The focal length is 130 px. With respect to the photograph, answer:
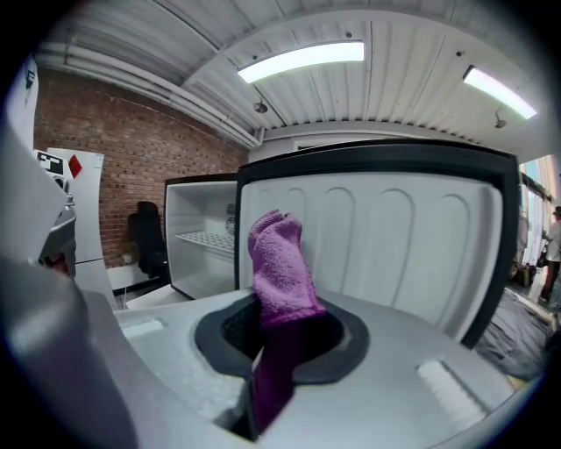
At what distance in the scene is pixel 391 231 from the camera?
102 mm

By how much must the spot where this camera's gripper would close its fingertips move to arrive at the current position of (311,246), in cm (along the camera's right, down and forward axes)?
(4.1, -2.2, 5.3)

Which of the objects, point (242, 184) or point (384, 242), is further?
point (242, 184)

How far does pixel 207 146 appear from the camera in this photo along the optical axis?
1.759 metres

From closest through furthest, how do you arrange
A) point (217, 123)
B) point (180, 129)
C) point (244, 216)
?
point (244, 216), point (180, 129), point (217, 123)

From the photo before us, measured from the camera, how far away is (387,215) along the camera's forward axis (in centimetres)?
10.4

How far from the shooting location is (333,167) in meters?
0.131

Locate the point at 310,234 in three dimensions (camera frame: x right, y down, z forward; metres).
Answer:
(0.033, 0.016, 0.160)

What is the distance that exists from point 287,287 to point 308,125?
2686 millimetres

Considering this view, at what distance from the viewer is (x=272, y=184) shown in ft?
0.647

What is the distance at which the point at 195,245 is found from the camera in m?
0.518

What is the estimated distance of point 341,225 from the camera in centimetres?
13.5

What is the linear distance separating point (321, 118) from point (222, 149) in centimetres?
178.5

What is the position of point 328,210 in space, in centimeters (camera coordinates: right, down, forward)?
(5.0, -1.2, 14.5)

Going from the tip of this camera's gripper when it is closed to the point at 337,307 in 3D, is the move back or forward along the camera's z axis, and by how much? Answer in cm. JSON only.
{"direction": "back", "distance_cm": 3.5}

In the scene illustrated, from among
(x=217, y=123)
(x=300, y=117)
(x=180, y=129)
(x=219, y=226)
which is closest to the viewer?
(x=219, y=226)

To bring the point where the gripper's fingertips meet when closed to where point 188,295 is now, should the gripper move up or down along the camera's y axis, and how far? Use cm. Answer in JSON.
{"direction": "down", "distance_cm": 22.8}

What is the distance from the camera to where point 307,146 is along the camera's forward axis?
241.4cm

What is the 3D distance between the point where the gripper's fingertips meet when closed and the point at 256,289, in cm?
2.4

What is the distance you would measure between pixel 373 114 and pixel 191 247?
8.788 ft

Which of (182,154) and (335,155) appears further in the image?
(182,154)

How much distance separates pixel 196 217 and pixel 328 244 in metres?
0.571

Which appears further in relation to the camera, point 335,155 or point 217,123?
point 217,123

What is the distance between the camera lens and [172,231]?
410 mm

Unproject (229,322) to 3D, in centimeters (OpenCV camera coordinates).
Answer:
(-2.9, 5.3, 5.7)

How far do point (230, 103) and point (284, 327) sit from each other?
100.63 inches

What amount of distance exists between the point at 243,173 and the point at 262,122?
2602mm
